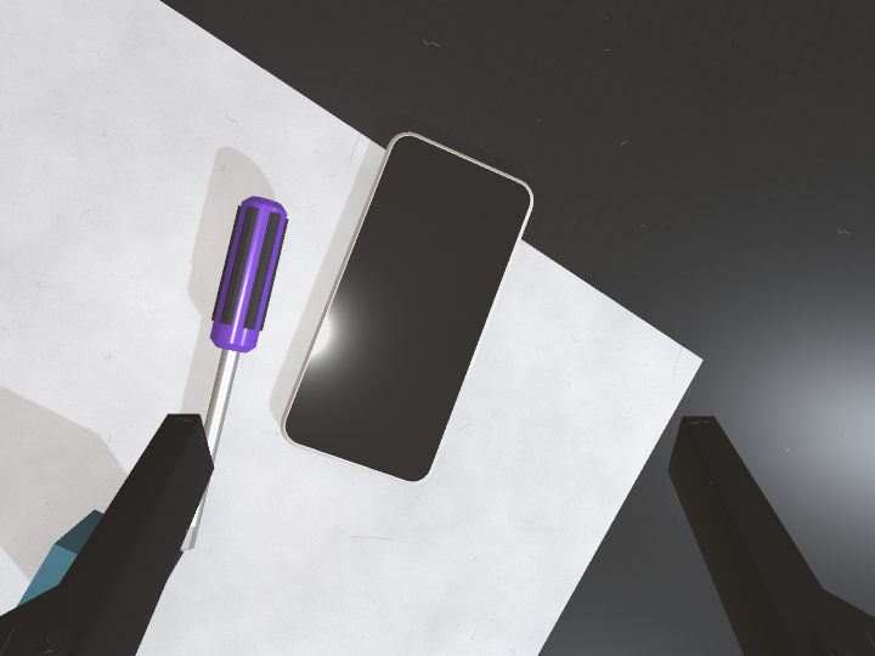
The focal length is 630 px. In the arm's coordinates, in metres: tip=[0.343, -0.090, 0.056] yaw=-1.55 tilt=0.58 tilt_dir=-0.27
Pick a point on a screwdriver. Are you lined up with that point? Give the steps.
Screwdriver: pixel (241, 309)
Where the gripper would land: (375, 373)
Offset right in the picture ≈ -0.053 m
Offset up in the picture ≈ 0.027 m
Picture right, in the arm's axes = (cos(yaw), sin(yaw)) = (cos(-1.55), sin(-1.55)) = (0.021, -1.000)
Picture up, in the arm's axes = (-sin(yaw), cos(yaw)) = (1.000, 0.021)
Move = offset right × picture right + offset up × picture up = -0.053 × (0.021, -1.000) + 0.027 × (1.000, 0.021) = (0.026, 0.054) m
Goal = tip + move = (0.343, -0.090) + (0.026, 0.054) = (0.369, -0.036) m
Length of the move = √(0.026² + 0.054²) = 0.060 m
Lined up (within 0.02 m)? 0.060 ≥ 0.02, so no
